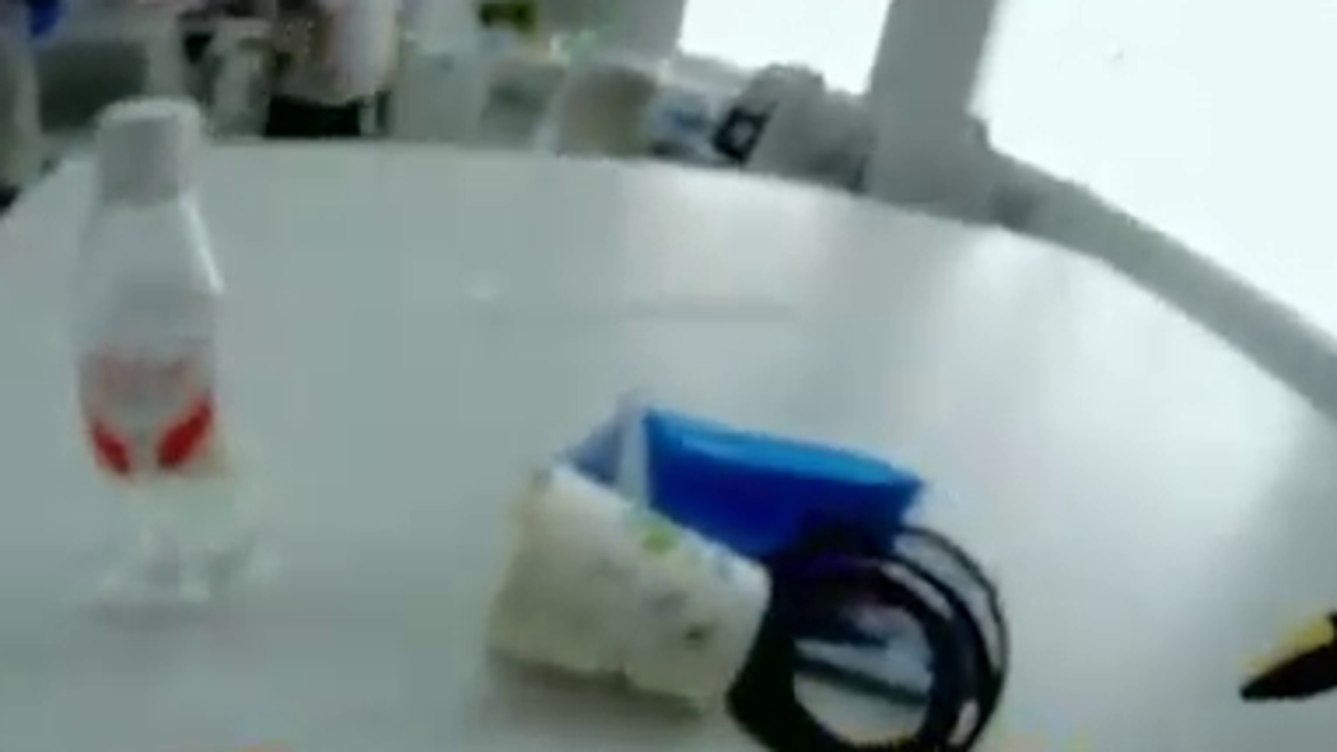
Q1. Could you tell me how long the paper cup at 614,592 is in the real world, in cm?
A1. Roughly 8.0 cm.

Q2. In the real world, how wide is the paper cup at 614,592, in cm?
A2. Best guess: 5.3 cm.

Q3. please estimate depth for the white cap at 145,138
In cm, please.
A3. 16.2 cm, roughly.

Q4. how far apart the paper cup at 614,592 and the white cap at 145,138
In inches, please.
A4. ~7.5 in

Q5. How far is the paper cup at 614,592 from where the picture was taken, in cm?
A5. I'd estimate 22.0 cm.

